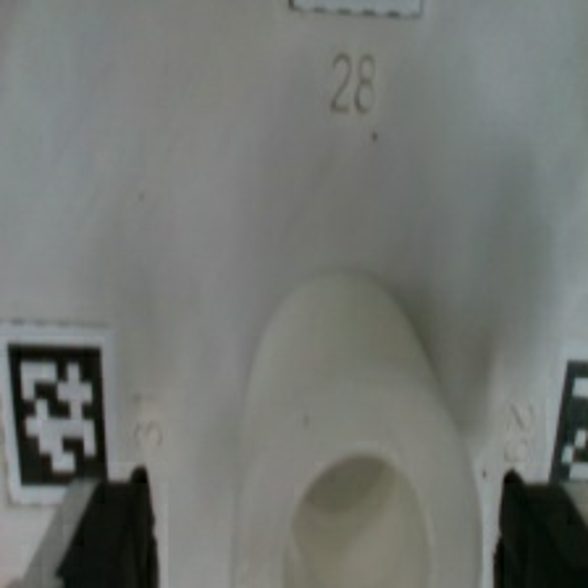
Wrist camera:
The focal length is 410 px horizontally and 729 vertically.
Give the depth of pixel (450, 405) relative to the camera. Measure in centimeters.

roughly 9.5 centimeters

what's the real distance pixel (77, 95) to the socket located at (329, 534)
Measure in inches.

roughly 2.9 inches

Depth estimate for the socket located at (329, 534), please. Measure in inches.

roughly 3.7 inches

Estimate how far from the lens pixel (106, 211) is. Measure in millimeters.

roughly 85 millimeters

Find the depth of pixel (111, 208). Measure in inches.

roughly 3.3 inches

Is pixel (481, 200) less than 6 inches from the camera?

yes

